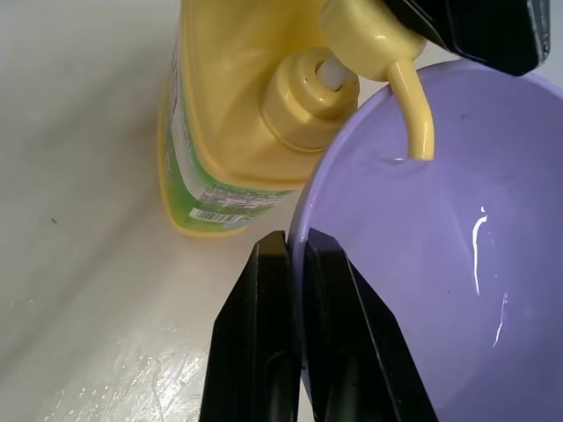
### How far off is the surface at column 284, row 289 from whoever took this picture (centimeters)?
6.9 cm

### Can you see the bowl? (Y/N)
Y

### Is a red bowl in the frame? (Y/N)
N

